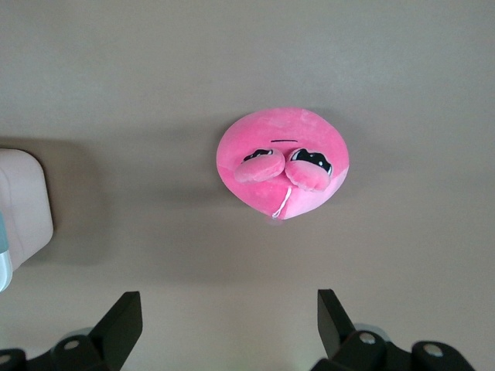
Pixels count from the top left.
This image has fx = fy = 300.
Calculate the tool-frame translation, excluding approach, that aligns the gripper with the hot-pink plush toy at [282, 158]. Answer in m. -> right 0.050 and up 0.071
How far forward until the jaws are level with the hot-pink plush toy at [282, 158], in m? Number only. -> 0.180
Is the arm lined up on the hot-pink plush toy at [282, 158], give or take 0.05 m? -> no
